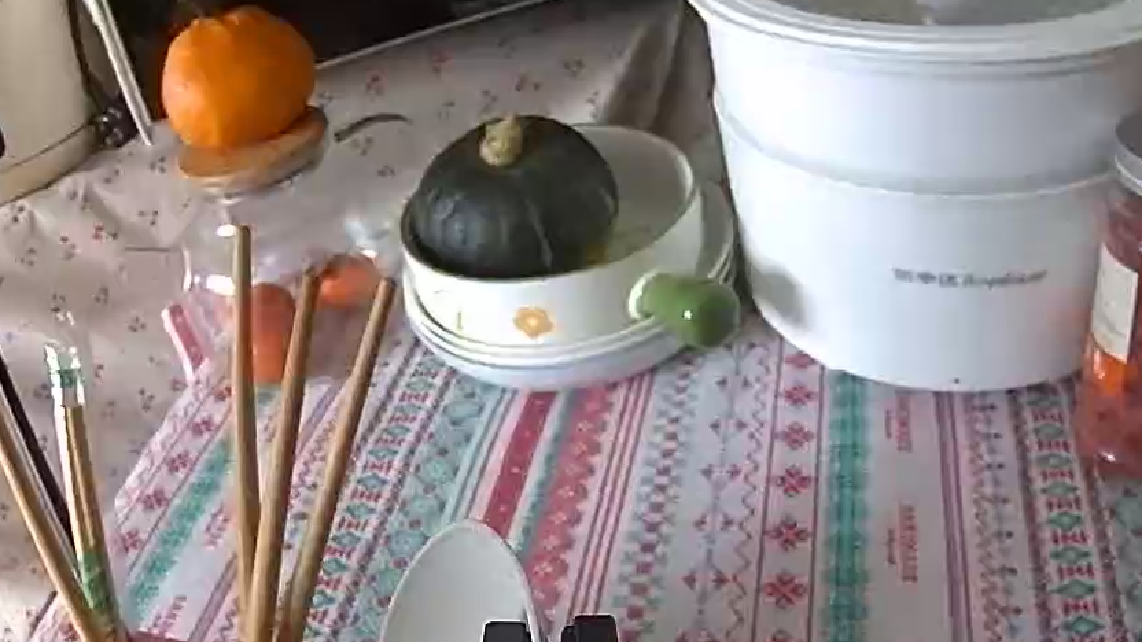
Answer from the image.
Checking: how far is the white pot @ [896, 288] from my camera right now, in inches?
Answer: Its depth is about 16.0 in.
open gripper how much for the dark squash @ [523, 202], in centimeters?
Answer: I'd say 10.1 cm.
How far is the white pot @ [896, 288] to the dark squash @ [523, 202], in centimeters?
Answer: The distance is about 17.6 cm.
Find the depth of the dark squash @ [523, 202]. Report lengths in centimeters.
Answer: The depth is 46.8 cm.
